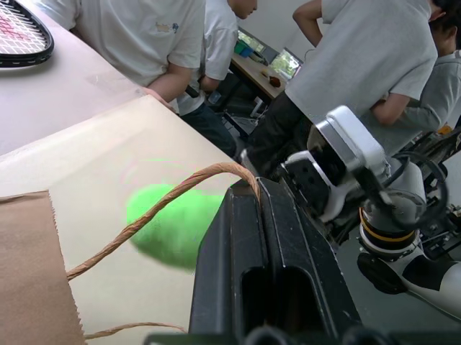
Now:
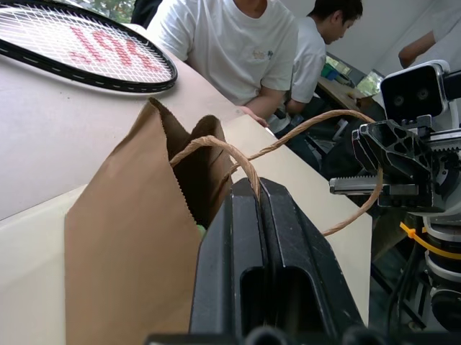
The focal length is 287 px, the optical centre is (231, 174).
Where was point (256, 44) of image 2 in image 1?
[159, 14]
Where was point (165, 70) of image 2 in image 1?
[36, 38]
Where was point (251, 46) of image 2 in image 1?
[152, 16]
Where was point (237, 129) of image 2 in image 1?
[136, 112]
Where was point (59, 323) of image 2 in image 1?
out of view
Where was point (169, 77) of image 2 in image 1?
[42, 48]
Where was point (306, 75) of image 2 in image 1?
[219, 50]
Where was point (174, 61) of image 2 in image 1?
[50, 27]
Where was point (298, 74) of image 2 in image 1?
[211, 49]
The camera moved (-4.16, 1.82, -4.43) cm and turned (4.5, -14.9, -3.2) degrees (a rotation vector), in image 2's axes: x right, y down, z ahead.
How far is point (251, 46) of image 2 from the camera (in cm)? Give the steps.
In image 1: (152, 16)
Lens distortion: small
With the camera's turn undone = (152, 16) rotated by (-4.5, 14.9, 3.2) degrees = (238, 47)
Parallax in x = 238 - 251 = -13 px
Pixels from centre = 238 - 231 = 7 px
Depth = (focal length * move right - pixels from centre * move ahead) / parallax = (287 * (-4.16) - 7 * (-4.43)) / (-13) = (-1193.92 - (-31.01)) / (-13) = -1162.91 / (-13) = 89.5 cm
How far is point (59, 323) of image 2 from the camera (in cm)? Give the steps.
In image 1: out of view, so can't triangulate
Depth: about 20.3 cm
